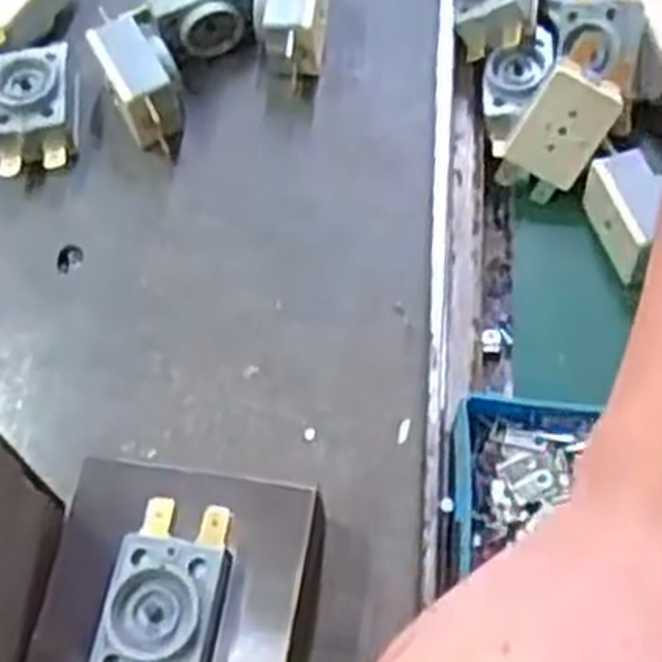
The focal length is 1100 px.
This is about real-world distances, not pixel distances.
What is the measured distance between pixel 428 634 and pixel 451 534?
97 mm

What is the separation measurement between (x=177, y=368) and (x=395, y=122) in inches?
4.51

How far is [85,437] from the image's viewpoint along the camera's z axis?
13.16 inches

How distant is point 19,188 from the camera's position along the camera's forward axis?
37.7 cm

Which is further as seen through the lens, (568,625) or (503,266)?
(503,266)

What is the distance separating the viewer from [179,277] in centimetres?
35.6

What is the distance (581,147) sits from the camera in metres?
0.38

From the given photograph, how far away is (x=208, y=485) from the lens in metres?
0.30

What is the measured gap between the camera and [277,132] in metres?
0.38

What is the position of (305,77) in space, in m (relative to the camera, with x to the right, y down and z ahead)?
(-0.009, -0.090, 0.386)

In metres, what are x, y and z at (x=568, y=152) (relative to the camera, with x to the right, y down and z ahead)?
(0.083, -0.062, 0.380)

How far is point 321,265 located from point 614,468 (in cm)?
14.3

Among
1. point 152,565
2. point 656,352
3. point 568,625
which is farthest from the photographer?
point 152,565

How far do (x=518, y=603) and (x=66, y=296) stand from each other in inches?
7.72

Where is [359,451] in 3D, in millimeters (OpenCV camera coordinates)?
(8, 35, 327)

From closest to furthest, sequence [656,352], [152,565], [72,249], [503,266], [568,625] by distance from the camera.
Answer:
[568,625] < [656,352] < [152,565] < [72,249] < [503,266]

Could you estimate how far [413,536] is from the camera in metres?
0.32

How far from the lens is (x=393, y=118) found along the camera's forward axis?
1.245 ft

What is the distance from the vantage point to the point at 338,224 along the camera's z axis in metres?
0.36

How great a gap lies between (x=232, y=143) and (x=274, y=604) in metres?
0.17

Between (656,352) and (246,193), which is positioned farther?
(246,193)

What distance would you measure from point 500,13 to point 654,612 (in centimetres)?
24.9

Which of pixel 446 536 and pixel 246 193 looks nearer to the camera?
pixel 446 536
